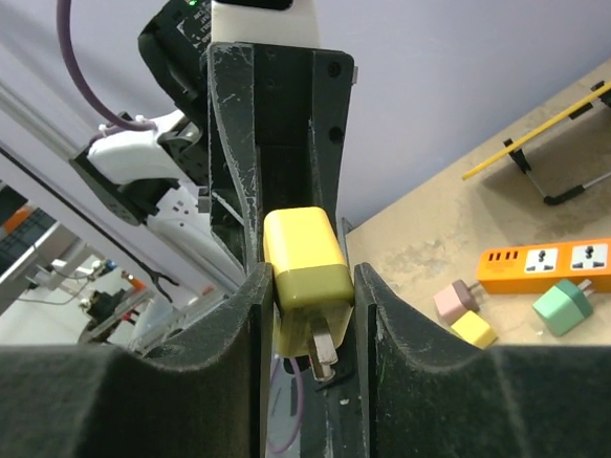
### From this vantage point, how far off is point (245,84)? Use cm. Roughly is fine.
Maybe 20 cm.

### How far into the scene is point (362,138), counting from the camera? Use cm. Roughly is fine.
Estimated at 80 cm.

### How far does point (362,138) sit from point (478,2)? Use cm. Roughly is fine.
The distance is about 30 cm.

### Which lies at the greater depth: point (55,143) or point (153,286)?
Point (153,286) lies farther out.

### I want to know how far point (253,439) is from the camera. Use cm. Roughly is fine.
9 cm.

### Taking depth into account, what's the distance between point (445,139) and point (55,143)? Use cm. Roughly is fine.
I get 79 cm.

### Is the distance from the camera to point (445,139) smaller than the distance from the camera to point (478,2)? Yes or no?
no

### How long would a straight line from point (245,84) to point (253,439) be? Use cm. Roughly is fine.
16 cm or so.

